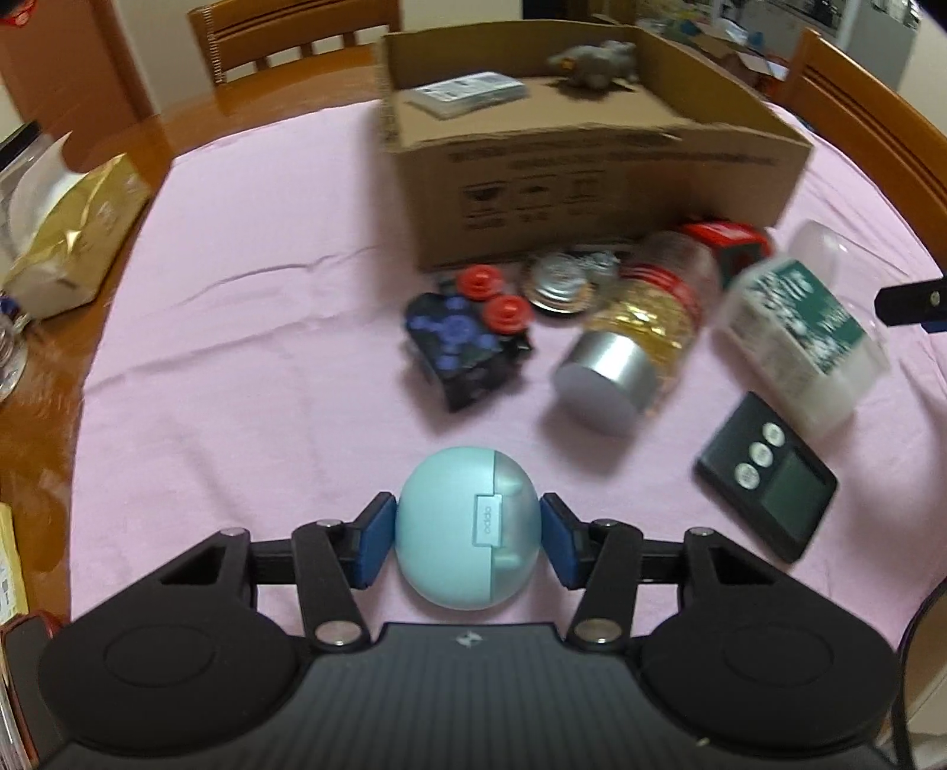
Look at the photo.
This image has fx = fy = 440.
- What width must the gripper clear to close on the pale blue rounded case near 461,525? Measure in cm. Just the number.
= 4.7
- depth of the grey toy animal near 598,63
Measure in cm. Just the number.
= 27.5
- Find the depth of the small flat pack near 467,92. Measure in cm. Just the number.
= 28.3
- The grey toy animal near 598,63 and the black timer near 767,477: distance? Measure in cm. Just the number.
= 33.4
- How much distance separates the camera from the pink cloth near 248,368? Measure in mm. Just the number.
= 199
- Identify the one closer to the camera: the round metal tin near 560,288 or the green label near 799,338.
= green label
